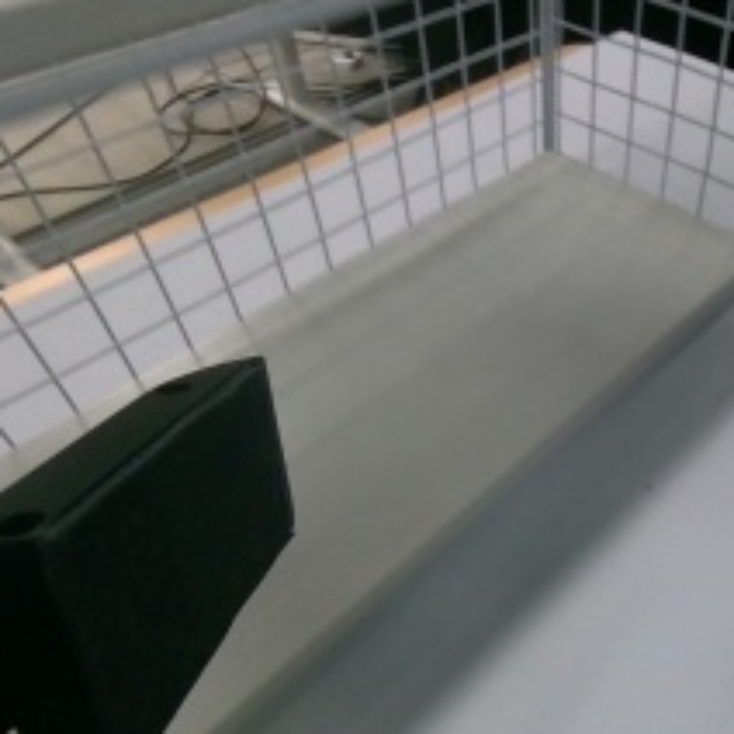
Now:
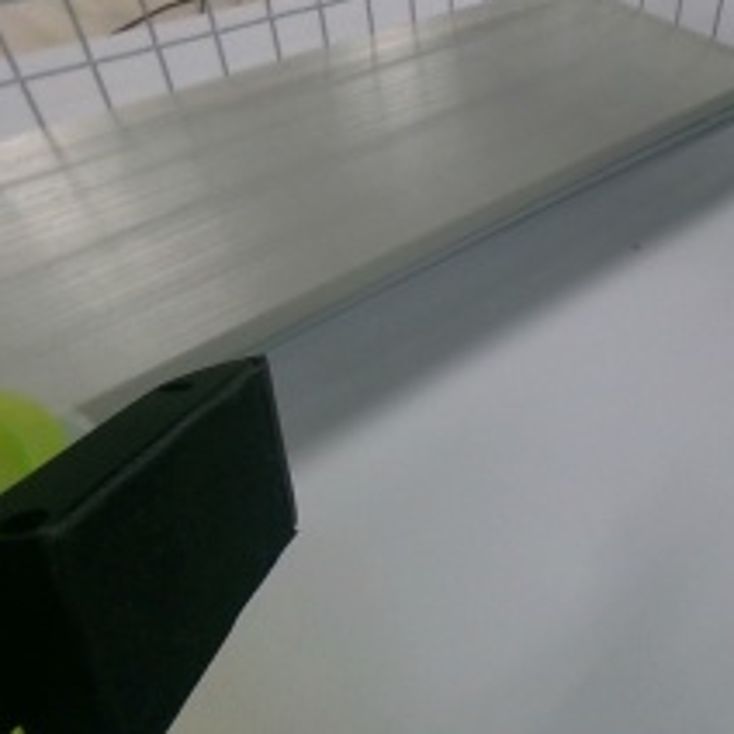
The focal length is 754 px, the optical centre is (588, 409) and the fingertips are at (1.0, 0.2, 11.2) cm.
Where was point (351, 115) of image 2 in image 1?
[366, 361]
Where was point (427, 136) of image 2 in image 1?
[441, 383]
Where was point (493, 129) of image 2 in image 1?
[505, 366]
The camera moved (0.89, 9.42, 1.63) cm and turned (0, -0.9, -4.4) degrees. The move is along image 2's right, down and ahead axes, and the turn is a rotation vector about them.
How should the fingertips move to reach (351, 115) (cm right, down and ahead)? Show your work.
Same point in image 1: (366, 361)
Lens distortion: small
Without the rotation = (366, 361) rotated by (0, 0.9, 4.4) degrees = (383, 345)
Parallax in y = 345 - 115 = 230 px
Pixels from centre = 345 - 409 = -64 px
Depth = (focal length * move down - pixels from centre * move ahead) / parallax = (754 * 9.42 - (-64) * 1.63) / 230 = (7102.68 - (-104.32)) / 230 = 7207 / 230 = 31.3 cm
Right of the camera = (x - centre x) * depth / focal length = (351 - 588) * 31.3 / 754 = -9.8 cm
Down from the camera = (y - centre y) * depth / focal length = (115 - 409) * 31.3 / 754 = -12.2 cm
From the fingertips = (right, down, depth) - fingertips = (-9.8, -12.2, 31.3) - (1.0, 0.2, 11.2) = (-10.8, -12.4, 20.1) cm
Would the fingertips close on that exact spot? no
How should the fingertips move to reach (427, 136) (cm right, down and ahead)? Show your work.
Same point in image 1: (441, 383)
Lens distortion: small
Without the rotation = (441, 383) rotated by (0, 0.9, 4.4) degrees = (456, 372)
Parallax in y = 372 - 136 = 236 px
Pixels from centre = 372 - 409 = -37 px
Depth = (focal length * move down - pixels from centre * move ahead) / parallax = (754 * 9.42 - (-37) * 1.63) / 236 = (7102.68 - (-60.31)) / 236 = 7162.99 / 236 = 30.4 cm
Right of the camera = (x - centre x) * depth / focal length = (427 - 588) * 30.4 / 754 = -6.5 cm
Down from the camera = (y - centre y) * depth / focal length = (136 - 409) * 30.4 / 754 = -11.0 cm
From the fingertips = (right, down, depth) - fingertips = (-6.5, -11.0, 30.4) - (1.0, 0.2, 11.2) = (-7.5, -11.2, 19.2) cm
Would the fingertips close on that exact spot? no
